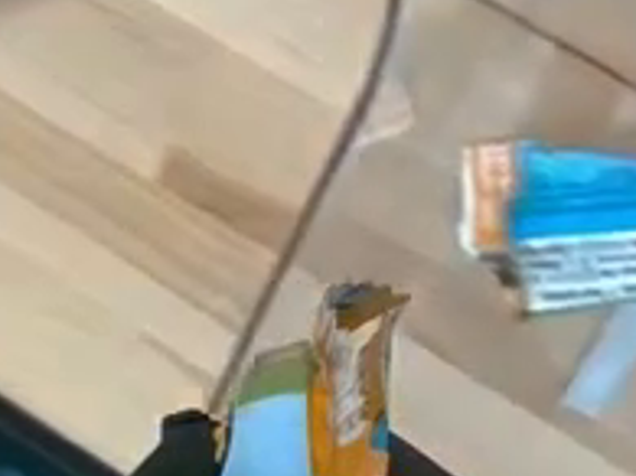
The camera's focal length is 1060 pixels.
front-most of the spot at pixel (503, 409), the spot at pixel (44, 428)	The spot at pixel (503, 409).
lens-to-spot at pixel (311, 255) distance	27.8 centimetres.
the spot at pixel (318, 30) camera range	25.5 centimetres.
